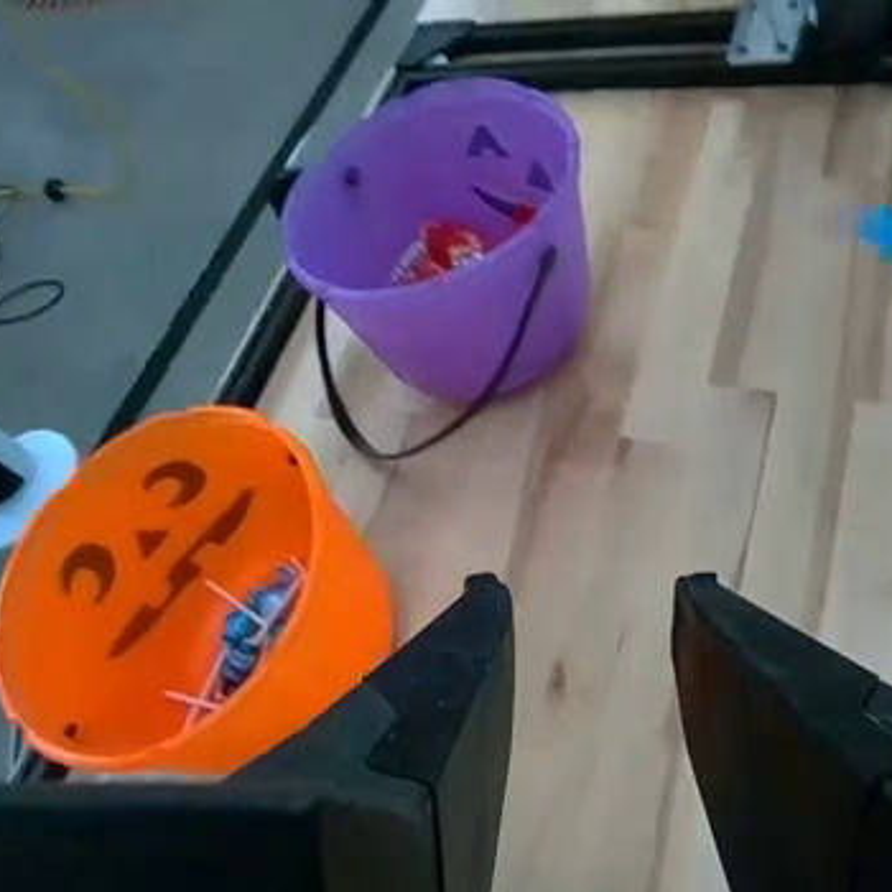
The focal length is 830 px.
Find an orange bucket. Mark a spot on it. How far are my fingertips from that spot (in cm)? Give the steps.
Where the fingertips would meet: pixel (596, 611), depth ≈ 11.0 cm
Orange bucket: pixel (192, 508), depth ≈ 47.8 cm
Forward = object depth - fingertip depth = 47.8 - 11.0 = 36.8 cm
Right of the fingertips ≈ -20.0 cm
Down from the fingertips ≈ 0.5 cm
Straight-line distance = sqrt(forward^2 + right^2 + down^2) = sqrt(36.8^2 + (-20.0)^2 + 0.5^2) = 41.9 cm
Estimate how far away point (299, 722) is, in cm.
38.6
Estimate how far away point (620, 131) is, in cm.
64.9
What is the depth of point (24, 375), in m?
2.032
